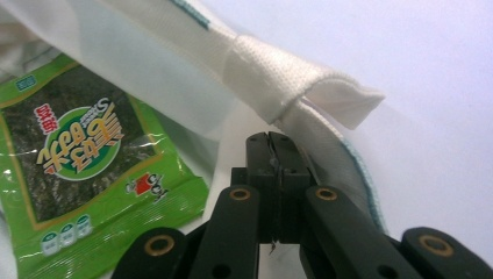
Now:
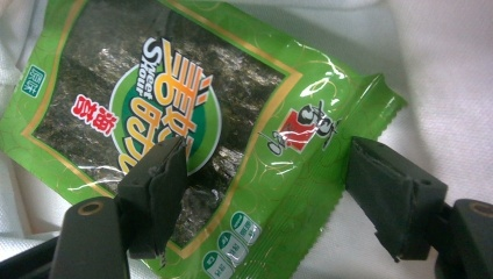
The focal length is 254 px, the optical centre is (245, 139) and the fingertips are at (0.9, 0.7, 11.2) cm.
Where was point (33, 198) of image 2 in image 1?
out of view
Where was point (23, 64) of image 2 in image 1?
[27, 69]
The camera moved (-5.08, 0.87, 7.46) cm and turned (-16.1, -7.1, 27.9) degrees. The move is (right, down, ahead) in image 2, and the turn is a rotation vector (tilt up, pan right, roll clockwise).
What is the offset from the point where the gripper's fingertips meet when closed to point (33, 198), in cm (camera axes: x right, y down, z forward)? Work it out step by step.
Same point in image 1: out of view, so can't triangulate
Depth ≈ 12.7 cm
Right of the camera ≈ -10.8 cm
Down from the camera ≈ 3.0 cm
From the fingertips = (right, down, depth) - fingertips = (-10.8, 3.0, 12.7) - (0.9, 0.7, 11.2) = (-11.7, 2.3, 1.5) cm
Is that point where the fingertips would close? no
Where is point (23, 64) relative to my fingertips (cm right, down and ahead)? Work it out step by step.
Same point in image 1: (27, 69)
Lens distortion: small
Corrected for the turn = (27, 69) rotated by (16.1, 7.1, -27.9) degrees = (43, 103)
Disparity in y = 103 - 64 = 39 px
Pixels from centre = 103 - 139 = -36 px
Depth = (focal length · move down - pixels from centre · move ahead) / disparity = (254 · 0.87 - (-36) · 7.46) / 39 = (220.98 - (-268.56)) / 39 = 489.54 / 39 = 12.6 cm
Right of the camera ≈ -11.2 cm
Down from the camera ≈ -3.7 cm
From the fingertips = (right, down, depth) - fingertips = (-11.2, -3.7, 12.6) - (0.9, 0.7, 11.2) = (-12.1, -4.4, 1.4) cm
Is that point where the fingertips would close? no
